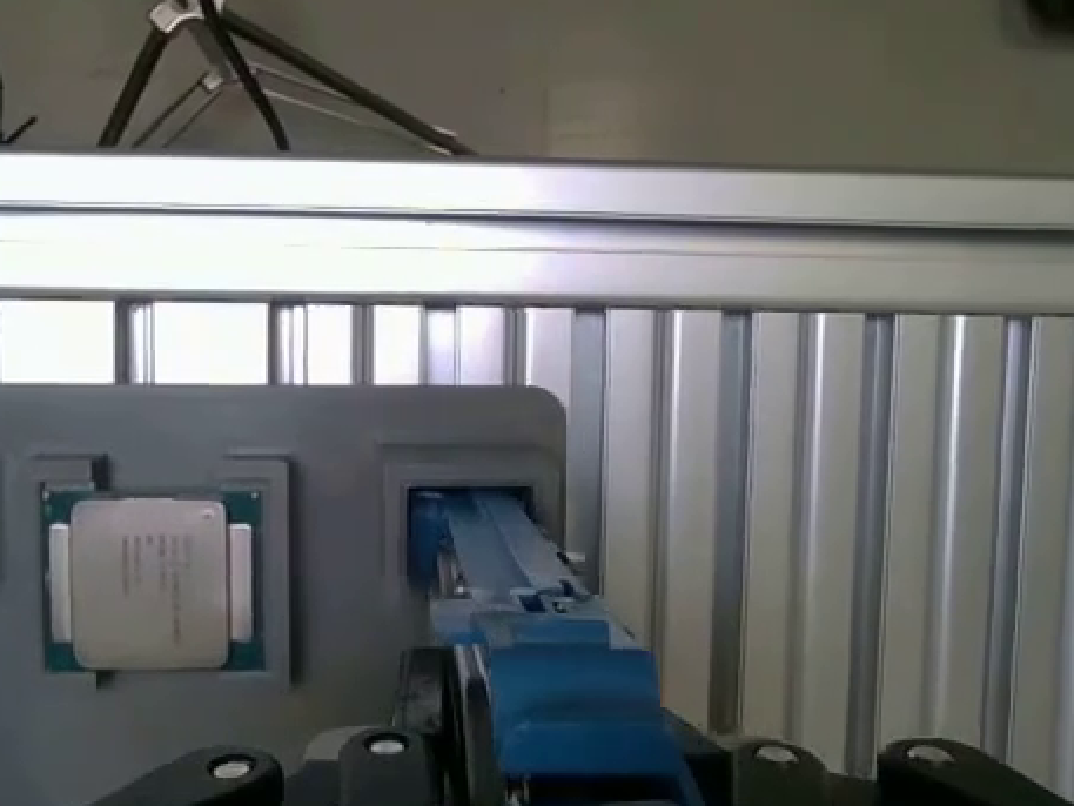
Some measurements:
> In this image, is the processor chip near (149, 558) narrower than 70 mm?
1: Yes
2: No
1: Yes
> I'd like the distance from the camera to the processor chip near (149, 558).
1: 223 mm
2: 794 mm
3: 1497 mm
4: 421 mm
1: 223 mm
